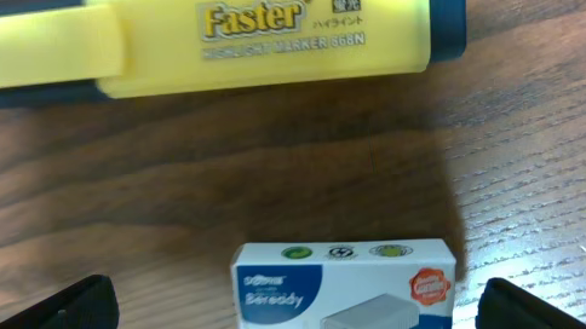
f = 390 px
Depth-wise, along the approach, the yellow highlighter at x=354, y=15 lies in front of the fingers by 0.017m.
Centering the claw on the yellow highlighter means moving it 0.014m to the right and 0.063m up.
